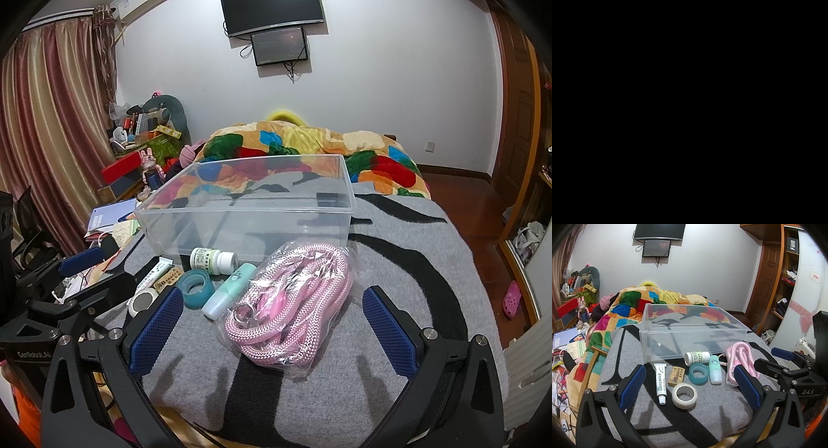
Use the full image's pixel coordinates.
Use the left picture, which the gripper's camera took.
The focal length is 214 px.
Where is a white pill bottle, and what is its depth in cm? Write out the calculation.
Location: (213, 260)
Edges: (211, 274), (216, 249)
Apparent size = √((216 - 211)² + (274 - 249)²) = 25 px
Physical size ≈ 2.7 cm
Depth = focal length × physical size / apparent size = 214 × 2.7 / 25 = 23.1 cm
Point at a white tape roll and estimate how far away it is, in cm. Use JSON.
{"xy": [142, 301], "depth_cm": 18.5}
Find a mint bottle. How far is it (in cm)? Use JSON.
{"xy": [230, 290], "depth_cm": 19.4}
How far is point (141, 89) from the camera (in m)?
1.48
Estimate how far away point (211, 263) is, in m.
0.22
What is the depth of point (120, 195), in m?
1.02
